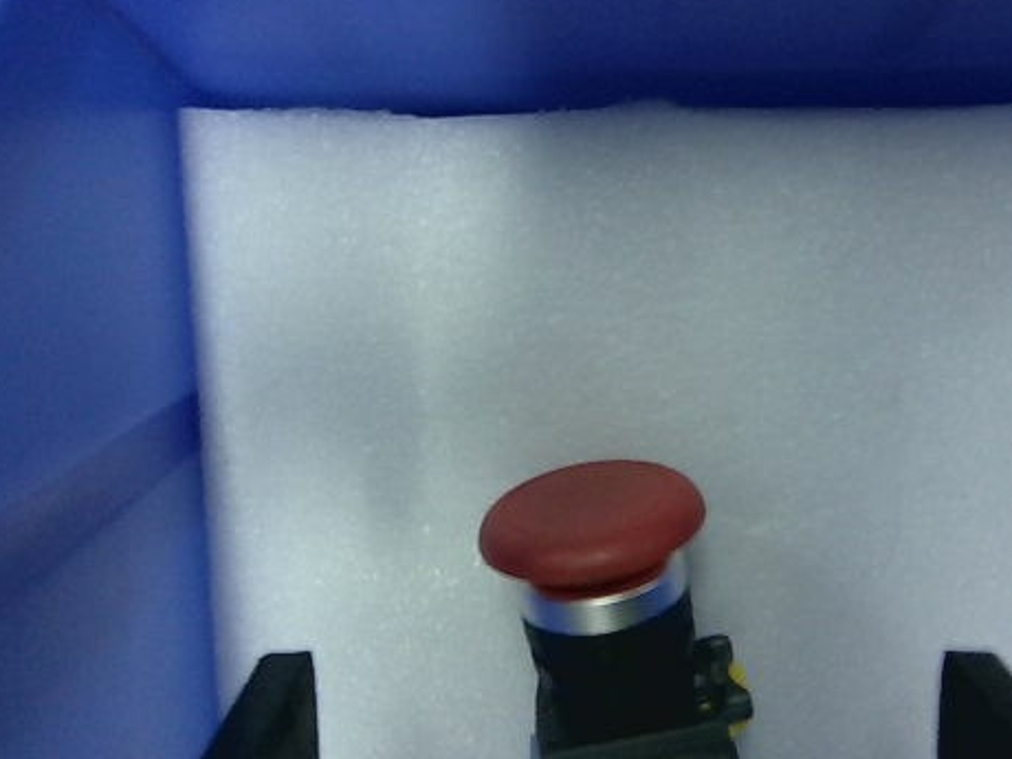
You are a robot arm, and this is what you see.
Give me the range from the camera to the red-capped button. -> roughly 16.2 cm
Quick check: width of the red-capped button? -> roughly 3.7 cm
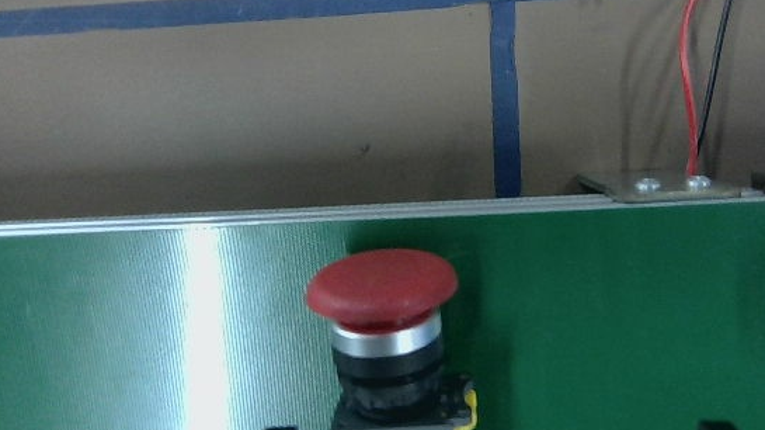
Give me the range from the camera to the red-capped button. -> roughly 16.6 cm
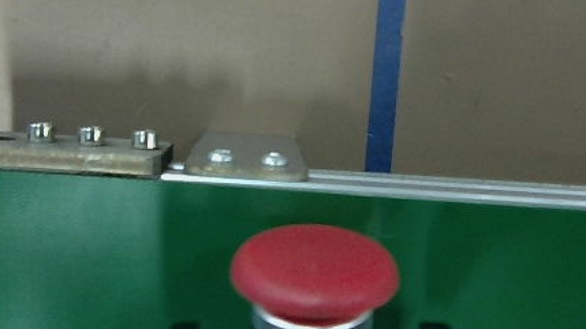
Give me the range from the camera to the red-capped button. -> roughly 15.0 cm
